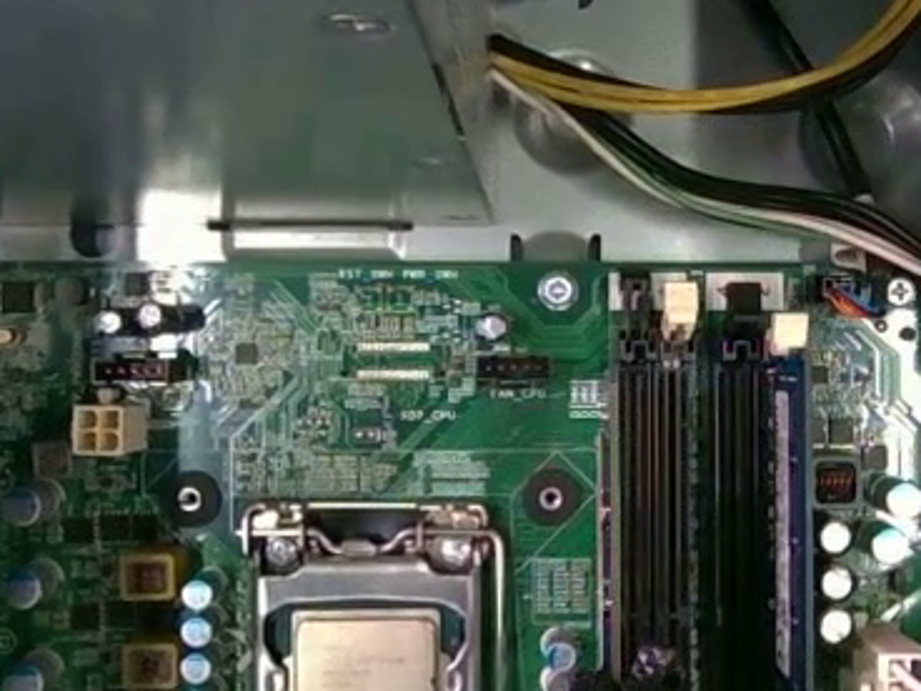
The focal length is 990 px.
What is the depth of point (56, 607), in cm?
20.6
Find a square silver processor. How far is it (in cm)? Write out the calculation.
Position in the image: (364, 667)
Edge pixels: (289, 689), (439, 689)
Apparent size = 439 - 289 = 150 px
Real size ~ 3.1 cm
Distance = focal length * real size / apparent size = 990 * 3.1 / 150 = 20.5 cm
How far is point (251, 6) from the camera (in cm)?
7.7
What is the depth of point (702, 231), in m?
0.220
